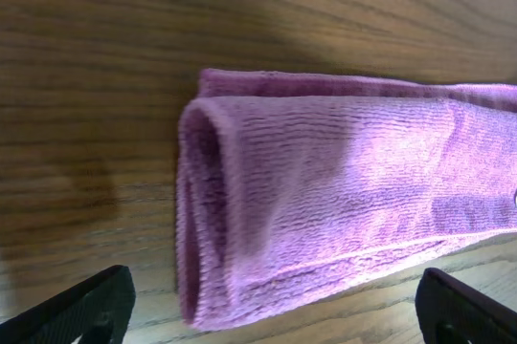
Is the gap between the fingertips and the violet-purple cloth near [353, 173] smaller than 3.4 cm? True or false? False
